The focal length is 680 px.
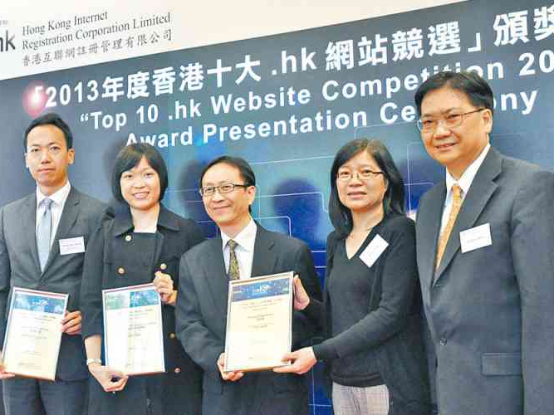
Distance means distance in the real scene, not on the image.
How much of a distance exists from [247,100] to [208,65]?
34 cm

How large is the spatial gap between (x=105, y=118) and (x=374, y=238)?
2.13 metres

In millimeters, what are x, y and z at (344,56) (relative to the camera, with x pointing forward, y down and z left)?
(3569, -789, -352)

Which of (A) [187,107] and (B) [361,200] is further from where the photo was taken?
(A) [187,107]

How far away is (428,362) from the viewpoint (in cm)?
280

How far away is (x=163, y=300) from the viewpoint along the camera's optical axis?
326 cm

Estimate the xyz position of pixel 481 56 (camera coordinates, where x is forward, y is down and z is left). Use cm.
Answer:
(324, -72, -97)

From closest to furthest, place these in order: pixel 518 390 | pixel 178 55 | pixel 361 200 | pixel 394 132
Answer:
pixel 518 390 → pixel 361 200 → pixel 394 132 → pixel 178 55

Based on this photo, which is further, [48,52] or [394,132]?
[48,52]

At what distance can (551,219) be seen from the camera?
2.20m

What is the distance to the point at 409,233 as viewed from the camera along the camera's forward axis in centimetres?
284

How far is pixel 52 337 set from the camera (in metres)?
3.48

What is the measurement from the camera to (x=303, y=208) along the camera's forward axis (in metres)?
3.65

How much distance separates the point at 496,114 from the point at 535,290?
4.19ft

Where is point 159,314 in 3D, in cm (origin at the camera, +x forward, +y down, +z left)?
(324, 50, 55)

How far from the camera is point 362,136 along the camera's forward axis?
3.51 metres

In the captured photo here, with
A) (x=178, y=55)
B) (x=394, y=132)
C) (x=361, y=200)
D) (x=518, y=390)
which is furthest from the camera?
(x=178, y=55)

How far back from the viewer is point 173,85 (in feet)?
13.3

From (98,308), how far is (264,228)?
0.92 meters

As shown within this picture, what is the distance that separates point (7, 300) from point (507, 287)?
107 inches

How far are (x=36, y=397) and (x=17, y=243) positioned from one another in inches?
32.4

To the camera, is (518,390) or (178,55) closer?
(518,390)

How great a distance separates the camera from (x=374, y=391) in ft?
8.93
